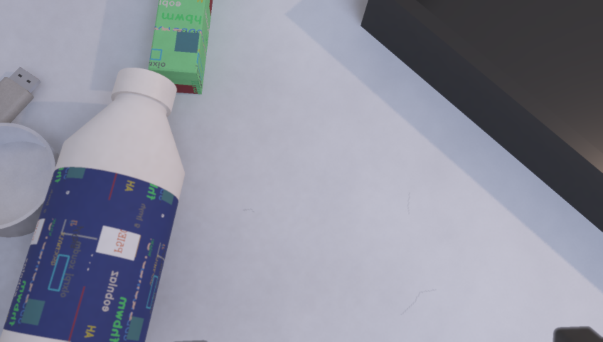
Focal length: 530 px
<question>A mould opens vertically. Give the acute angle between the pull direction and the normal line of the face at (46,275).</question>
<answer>About 20 deg</answer>
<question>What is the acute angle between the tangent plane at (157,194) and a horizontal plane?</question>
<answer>About 54 deg</answer>
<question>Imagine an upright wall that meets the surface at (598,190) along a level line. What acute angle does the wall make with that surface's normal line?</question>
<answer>About 90 deg</answer>
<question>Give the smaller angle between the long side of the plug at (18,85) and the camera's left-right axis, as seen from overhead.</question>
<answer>About 57 deg</answer>
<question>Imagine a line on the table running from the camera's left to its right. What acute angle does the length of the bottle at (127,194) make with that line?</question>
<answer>About 81 deg</answer>
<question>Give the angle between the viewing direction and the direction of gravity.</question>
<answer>About 19 deg</answer>
